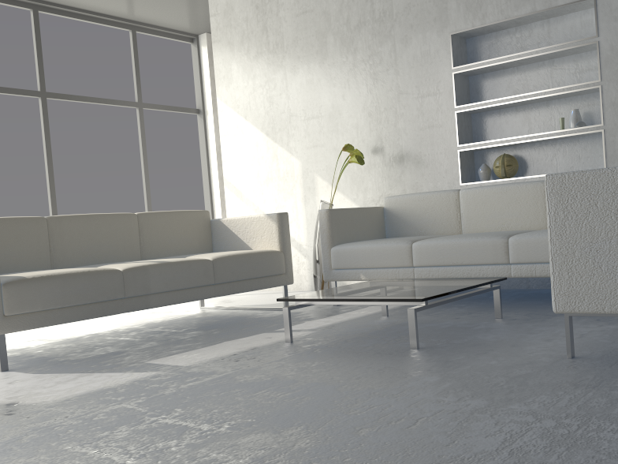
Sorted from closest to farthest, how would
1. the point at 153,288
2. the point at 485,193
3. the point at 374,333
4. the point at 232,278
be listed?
the point at 374,333
the point at 153,288
the point at 232,278
the point at 485,193

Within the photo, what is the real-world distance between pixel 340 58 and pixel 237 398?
3.56m

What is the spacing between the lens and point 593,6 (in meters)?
4.15

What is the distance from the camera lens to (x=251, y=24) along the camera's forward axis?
5667 mm

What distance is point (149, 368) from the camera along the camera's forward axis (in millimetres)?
2680

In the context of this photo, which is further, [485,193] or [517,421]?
[485,193]

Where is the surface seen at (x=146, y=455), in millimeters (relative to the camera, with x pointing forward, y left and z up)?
(1585, 368, -506)

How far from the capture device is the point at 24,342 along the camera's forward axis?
3.76 metres

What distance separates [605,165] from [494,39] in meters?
1.18

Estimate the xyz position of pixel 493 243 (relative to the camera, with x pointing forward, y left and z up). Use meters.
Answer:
(3.53, -0.94, -0.06)

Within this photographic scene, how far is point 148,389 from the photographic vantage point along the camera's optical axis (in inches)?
90.4

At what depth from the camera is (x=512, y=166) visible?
442 centimetres

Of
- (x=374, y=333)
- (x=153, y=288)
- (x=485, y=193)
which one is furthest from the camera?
(x=485, y=193)

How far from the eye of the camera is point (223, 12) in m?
5.85

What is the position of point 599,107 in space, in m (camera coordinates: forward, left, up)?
(4.18, -1.76, 0.75)

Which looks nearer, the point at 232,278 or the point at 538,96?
the point at 232,278

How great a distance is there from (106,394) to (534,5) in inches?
132

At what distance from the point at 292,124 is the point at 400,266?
196cm

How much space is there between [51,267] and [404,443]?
8.93 feet

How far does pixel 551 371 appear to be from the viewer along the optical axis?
205 cm

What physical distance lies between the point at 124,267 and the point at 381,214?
189cm

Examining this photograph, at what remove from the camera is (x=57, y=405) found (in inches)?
85.9

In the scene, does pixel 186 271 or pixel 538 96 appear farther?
pixel 538 96
